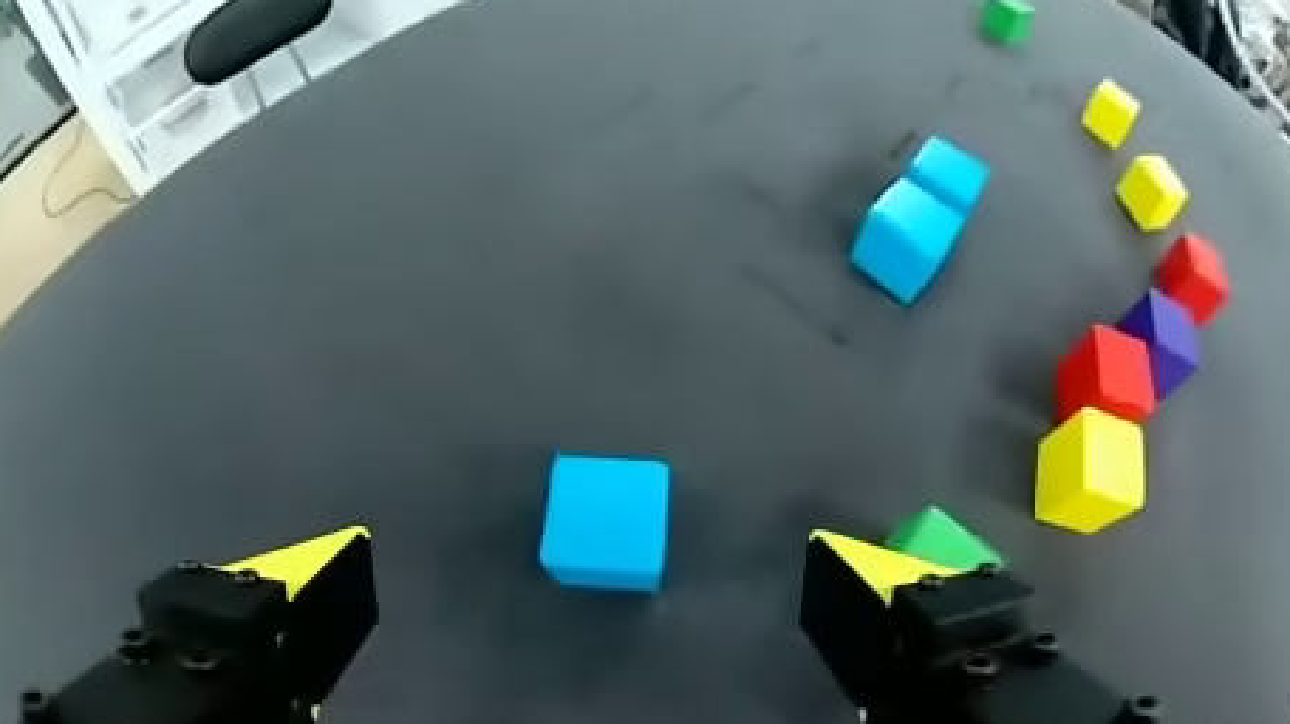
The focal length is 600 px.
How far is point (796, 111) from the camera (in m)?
0.28
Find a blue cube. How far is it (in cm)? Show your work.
Position in the image: (606, 504)
Edge pixels: (548, 520), (667, 526)
Size in pixels = √((667 − 548)² + (526 − 520)²) = 119 px
True size ≈ 3.0 cm
Depth = focal length × true size / size in pixels = 600 × 3.0 / 119 = 15.1 cm
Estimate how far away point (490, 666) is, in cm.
14.8
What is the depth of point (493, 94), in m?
0.30
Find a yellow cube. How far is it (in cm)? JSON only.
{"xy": [1090, 462], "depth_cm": 13.2}
